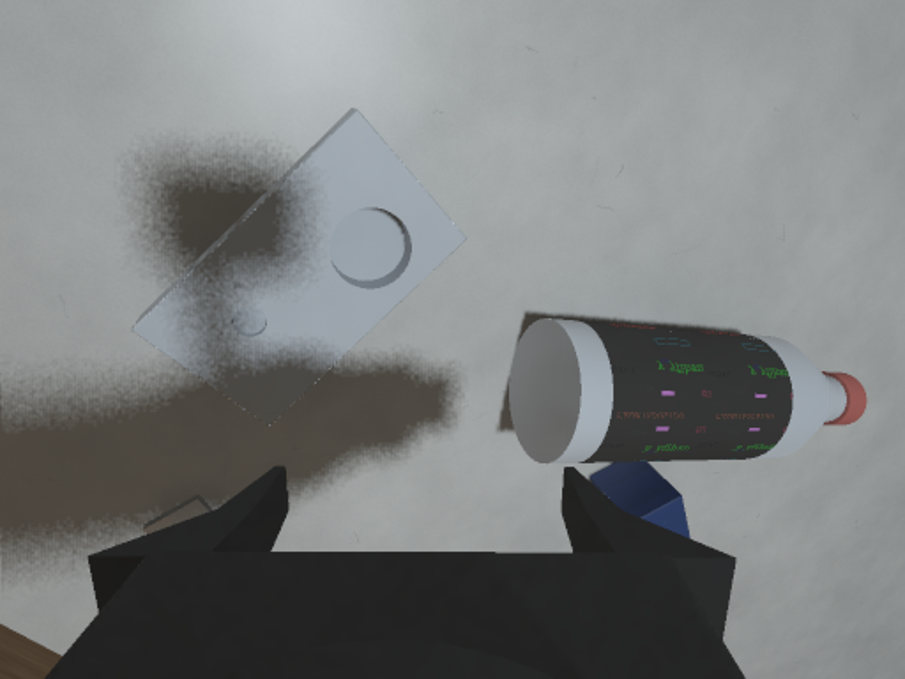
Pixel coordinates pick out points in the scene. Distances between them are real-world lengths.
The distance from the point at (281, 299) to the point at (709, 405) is 18.5 cm.
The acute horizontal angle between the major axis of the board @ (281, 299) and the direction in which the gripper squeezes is 41 deg.
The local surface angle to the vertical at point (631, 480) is 0 deg.
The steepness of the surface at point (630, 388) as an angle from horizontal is 30 deg.
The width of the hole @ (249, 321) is 1.3 cm.
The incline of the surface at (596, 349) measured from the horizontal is 60 deg.
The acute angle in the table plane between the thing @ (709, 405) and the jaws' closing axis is 10 deg.
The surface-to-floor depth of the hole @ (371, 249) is 1.2 cm.
